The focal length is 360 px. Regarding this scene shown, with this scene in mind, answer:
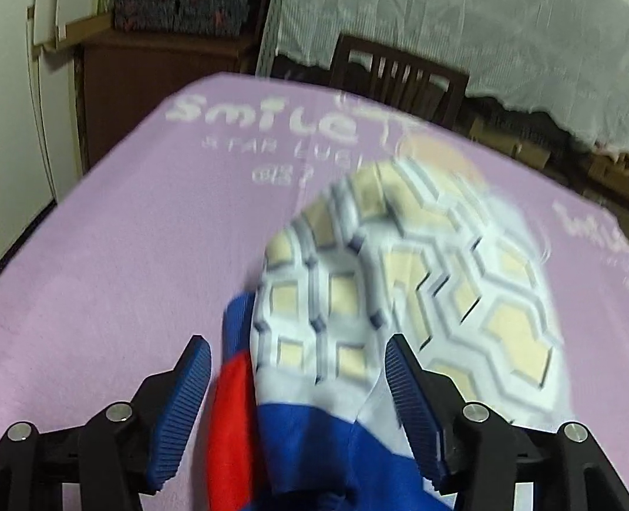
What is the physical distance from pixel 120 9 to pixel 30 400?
137.7 centimetres

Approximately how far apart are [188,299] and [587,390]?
343mm

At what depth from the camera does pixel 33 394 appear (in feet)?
0.459

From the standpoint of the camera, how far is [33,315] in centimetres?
17.2

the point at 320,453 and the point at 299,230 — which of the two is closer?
the point at 320,453

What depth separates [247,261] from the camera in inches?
10.26

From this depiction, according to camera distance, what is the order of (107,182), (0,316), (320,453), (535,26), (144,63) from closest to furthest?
(320,453) → (0,316) → (107,182) → (535,26) → (144,63)

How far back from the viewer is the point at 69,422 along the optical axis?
13.9 cm

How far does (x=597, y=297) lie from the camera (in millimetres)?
368

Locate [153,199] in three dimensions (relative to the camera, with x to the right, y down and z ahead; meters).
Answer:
(-0.135, -0.047, 0.281)

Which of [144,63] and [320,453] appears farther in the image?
[144,63]

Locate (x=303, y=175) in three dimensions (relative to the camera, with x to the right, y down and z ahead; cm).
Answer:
(-1.1, -8.2, 36.5)

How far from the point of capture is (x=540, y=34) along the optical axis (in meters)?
0.796

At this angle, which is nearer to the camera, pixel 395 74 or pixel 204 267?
pixel 204 267

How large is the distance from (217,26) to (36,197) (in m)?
0.867

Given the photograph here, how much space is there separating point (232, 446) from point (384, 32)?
1031 millimetres

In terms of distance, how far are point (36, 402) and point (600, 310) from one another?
0.552 meters

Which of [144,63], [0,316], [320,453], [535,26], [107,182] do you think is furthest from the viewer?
[144,63]

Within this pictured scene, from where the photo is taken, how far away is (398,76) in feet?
2.643

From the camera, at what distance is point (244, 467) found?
0.129 meters

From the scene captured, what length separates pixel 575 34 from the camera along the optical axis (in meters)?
0.764

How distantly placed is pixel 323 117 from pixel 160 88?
811 millimetres

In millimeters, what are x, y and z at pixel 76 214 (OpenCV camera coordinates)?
(-191, -33, 245)
